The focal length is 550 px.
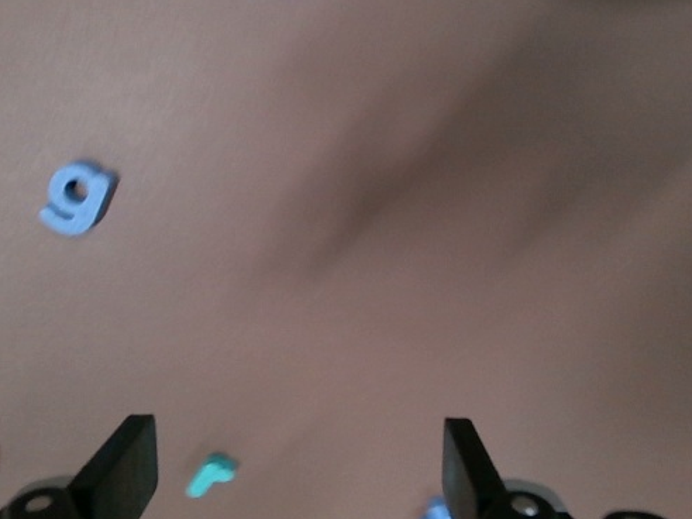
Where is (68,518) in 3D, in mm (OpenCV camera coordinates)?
(-54, 50, 106)

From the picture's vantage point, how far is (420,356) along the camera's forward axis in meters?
0.291

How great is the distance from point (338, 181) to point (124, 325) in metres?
0.129

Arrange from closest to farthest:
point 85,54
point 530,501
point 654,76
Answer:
point 530,501, point 85,54, point 654,76

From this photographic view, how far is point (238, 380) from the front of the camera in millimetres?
288

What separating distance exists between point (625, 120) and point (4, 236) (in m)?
0.297

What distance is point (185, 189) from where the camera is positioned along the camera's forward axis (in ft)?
0.823

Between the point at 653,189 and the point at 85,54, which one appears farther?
the point at 653,189

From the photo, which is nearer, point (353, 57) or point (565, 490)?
point (353, 57)

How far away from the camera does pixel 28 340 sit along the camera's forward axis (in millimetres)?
272

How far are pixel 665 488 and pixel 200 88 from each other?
0.350 m

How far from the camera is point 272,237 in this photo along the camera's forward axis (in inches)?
10.31

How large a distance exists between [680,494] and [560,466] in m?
0.083

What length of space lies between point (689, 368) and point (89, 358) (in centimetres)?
32.4

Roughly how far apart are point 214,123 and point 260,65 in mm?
33

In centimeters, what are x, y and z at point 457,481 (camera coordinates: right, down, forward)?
(2.7, 5.4, 13.5)

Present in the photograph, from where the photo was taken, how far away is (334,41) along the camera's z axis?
233 mm

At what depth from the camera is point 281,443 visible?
0.304m

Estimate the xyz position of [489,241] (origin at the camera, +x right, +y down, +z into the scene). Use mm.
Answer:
(71, -9, 271)

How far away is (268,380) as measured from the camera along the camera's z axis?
0.289 meters

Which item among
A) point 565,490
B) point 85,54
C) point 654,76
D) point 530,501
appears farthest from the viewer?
point 565,490

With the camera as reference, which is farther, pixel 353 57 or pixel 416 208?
pixel 416 208

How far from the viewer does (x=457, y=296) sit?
280 millimetres
